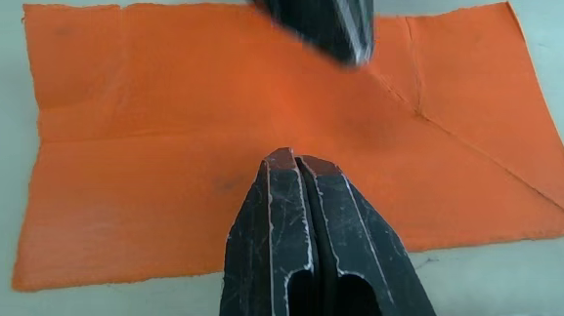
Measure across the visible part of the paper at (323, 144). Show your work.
Actual span ≈ 16.0 cm
Endpoints: (40, 147), (561, 142)
Span in the image = sqrt((561 - 40)^2 + (147 - 142)^2) = 521 px
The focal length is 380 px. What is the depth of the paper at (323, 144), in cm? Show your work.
Distance = focal length * actual span / span in the image = 380 * 16.0 / 521 = 11.7 cm
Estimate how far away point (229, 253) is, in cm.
6.6
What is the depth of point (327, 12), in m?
0.088
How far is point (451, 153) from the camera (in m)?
0.115
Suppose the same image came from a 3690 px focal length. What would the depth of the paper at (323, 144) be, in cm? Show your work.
Distance = focal length * actual span / span in the image = 3690 * 16.0 / 521 = 113.3 cm
